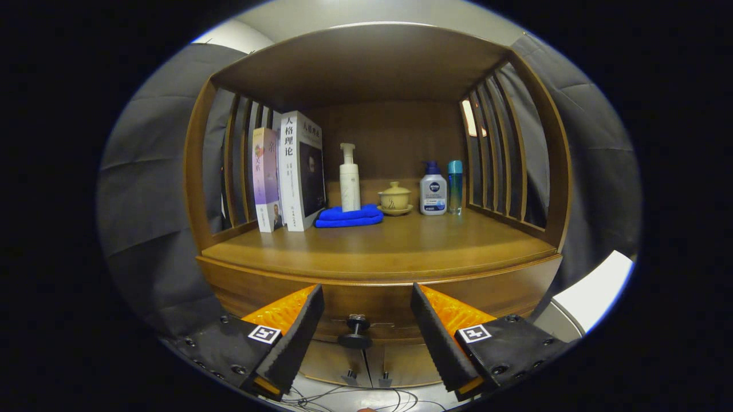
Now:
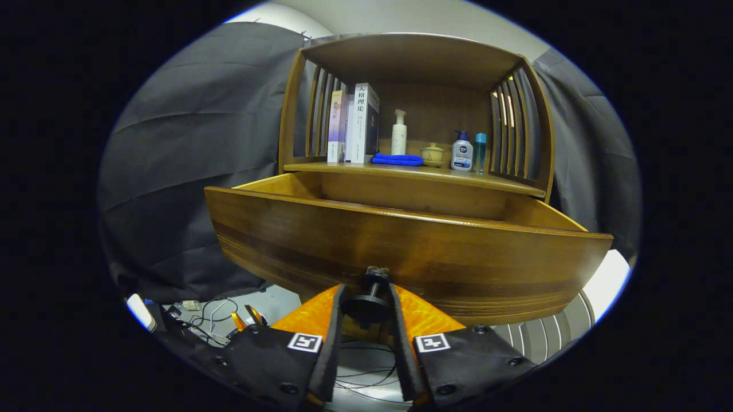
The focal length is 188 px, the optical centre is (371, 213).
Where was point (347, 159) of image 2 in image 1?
[285, 223]
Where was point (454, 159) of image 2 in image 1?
[424, 201]
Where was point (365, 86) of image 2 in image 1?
[294, 116]
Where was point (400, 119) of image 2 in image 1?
[348, 156]
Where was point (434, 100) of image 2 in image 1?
[391, 122]
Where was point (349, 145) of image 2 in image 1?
[283, 205]
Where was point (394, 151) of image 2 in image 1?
[344, 203]
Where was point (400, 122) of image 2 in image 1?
[348, 161]
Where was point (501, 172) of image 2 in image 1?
[485, 208]
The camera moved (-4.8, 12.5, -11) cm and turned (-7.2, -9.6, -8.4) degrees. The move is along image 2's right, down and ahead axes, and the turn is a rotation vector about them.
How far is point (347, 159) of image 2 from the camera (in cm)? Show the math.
In image 1: (285, 223)
Lens distortion: too large to triangulate
Depth by eye ≈ 49.6 cm
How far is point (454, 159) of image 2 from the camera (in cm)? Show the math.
In image 1: (424, 201)
Lens distortion: too large to triangulate
Depth by eye ≈ 48.6 cm
